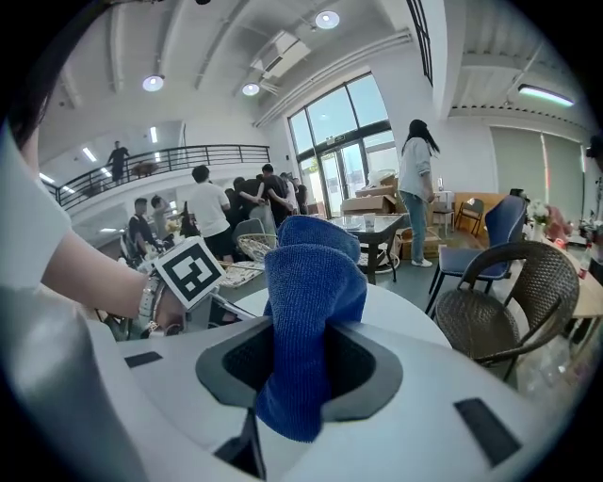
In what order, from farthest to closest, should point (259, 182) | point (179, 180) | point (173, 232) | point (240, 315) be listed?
point (179, 180) > point (259, 182) > point (173, 232) > point (240, 315)

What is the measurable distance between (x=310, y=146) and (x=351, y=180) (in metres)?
2.07

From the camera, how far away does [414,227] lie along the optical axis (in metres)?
1.30

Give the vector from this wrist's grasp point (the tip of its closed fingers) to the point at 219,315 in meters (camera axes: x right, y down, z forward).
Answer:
(-0.110, 0.048, 0.068)

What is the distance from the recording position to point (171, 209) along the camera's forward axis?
3.65 metres

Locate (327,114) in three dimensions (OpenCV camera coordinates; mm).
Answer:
(872, -4400, 3727)

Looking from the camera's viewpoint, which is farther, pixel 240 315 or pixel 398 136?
pixel 398 136

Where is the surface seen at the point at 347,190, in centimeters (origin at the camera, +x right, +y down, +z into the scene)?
(151.5, -180.9, 440.7)

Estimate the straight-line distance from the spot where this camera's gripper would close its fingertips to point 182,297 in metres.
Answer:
0.13

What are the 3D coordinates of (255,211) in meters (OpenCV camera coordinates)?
(-0.724, -0.538, 2.164)

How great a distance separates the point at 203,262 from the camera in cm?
15.4

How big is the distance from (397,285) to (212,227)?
7.224 ft

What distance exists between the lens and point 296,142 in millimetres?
4914

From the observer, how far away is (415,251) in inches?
54.69

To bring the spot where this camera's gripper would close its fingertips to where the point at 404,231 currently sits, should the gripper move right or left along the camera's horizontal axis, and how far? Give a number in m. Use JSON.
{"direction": "right", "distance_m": 1.647}

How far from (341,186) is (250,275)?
4452mm

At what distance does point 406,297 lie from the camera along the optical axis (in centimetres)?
104.2

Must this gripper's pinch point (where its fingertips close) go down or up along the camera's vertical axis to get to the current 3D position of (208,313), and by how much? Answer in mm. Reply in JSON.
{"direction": "down", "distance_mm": 31}

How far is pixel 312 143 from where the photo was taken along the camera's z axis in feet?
14.76

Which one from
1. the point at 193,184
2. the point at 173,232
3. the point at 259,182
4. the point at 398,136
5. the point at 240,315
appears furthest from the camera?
the point at 193,184

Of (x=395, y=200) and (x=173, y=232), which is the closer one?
(x=173, y=232)

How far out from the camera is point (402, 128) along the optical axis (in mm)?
2462

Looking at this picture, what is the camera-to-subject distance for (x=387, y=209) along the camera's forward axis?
2.31 meters

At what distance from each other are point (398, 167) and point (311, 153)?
2.99 metres

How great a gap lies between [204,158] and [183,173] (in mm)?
1048

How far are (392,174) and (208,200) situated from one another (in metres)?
3.55

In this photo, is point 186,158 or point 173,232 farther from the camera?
point 186,158
